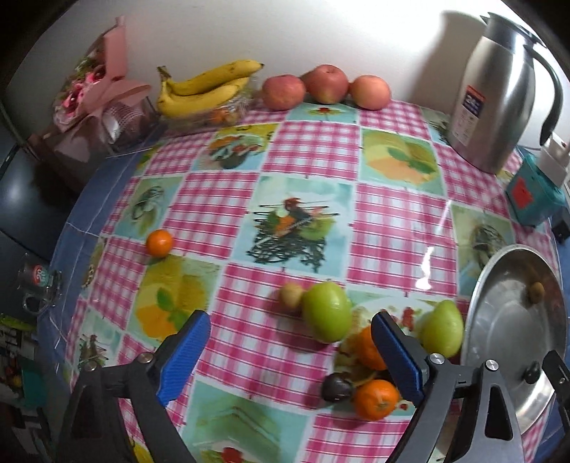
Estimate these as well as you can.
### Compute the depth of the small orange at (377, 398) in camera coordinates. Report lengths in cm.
12.8 centimeters

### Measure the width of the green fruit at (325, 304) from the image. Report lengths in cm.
3.8 centimeters

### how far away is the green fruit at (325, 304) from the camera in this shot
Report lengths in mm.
160 millimeters

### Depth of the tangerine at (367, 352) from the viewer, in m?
0.148 meters

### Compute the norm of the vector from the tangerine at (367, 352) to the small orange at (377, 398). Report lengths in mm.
39 millimeters

